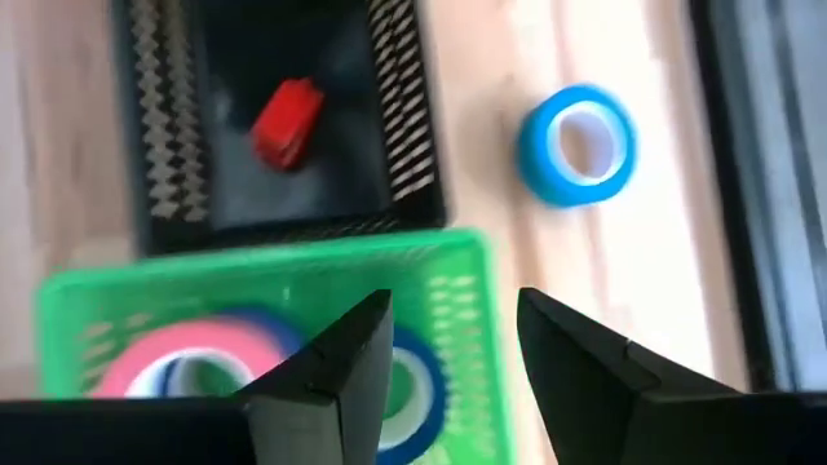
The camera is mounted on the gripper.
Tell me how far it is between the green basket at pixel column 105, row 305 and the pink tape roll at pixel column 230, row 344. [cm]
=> About 5 centimetres
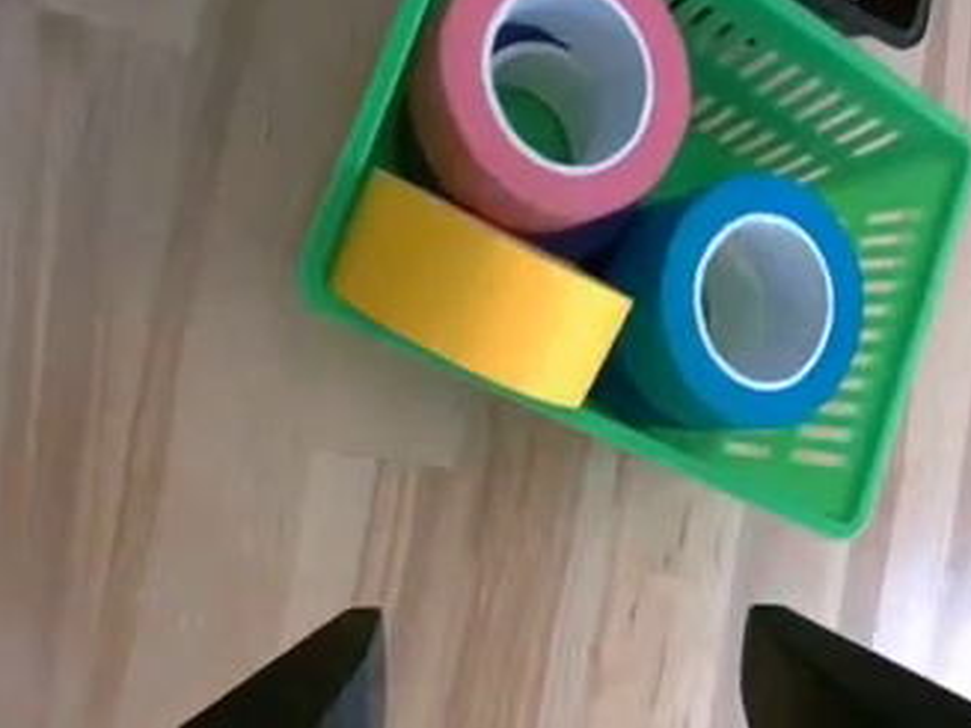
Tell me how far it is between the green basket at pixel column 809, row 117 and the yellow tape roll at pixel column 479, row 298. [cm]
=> About 13 centimetres
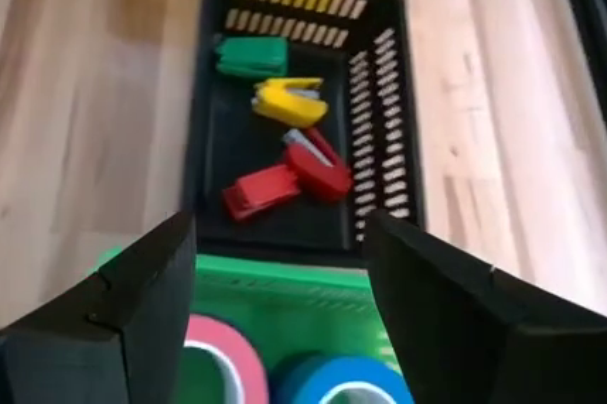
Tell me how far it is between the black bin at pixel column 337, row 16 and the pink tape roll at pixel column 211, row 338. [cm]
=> About 19 centimetres
